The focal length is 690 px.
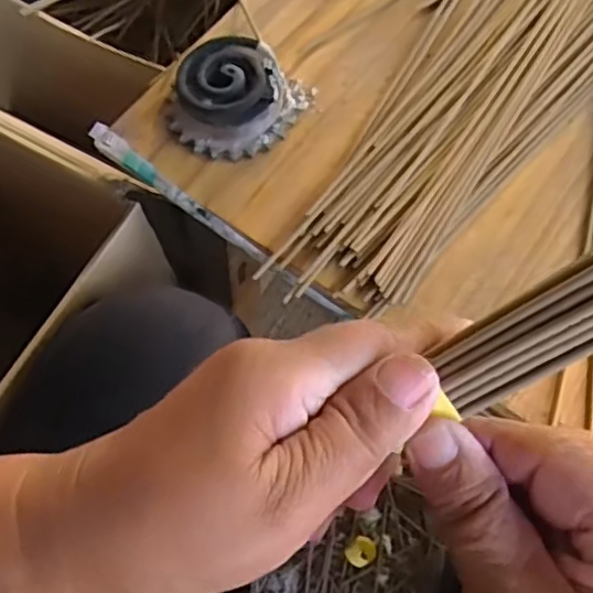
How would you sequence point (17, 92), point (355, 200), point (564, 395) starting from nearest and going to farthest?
point (564, 395) < point (355, 200) < point (17, 92)

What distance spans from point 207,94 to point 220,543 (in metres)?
0.344

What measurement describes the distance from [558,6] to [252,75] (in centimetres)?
22.7

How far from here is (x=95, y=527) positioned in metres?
0.166

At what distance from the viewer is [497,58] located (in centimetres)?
48.6

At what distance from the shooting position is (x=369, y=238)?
0.429 metres

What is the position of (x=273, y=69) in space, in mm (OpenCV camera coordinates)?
(-15, -146, 457)

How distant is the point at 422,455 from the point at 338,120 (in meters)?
0.333

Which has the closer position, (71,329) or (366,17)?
(71,329)

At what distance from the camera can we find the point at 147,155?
461 mm

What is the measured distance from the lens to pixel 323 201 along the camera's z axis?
44.4cm

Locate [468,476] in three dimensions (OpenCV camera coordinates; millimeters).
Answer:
(46, 48, 179)

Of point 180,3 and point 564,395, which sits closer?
point 564,395

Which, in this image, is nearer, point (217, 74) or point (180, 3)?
point (217, 74)

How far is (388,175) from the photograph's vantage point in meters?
0.448

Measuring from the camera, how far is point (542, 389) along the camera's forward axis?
0.395 meters

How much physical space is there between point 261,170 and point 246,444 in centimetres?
31.7

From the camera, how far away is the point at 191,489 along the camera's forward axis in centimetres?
16.3

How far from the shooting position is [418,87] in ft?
1.584

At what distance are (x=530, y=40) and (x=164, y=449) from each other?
0.433m

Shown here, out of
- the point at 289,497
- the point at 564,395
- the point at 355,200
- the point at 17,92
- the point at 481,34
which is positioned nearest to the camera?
the point at 289,497

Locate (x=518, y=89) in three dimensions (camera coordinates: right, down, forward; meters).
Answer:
(0.148, -0.138, 0.474)

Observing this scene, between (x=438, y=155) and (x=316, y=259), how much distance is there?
4.19 inches
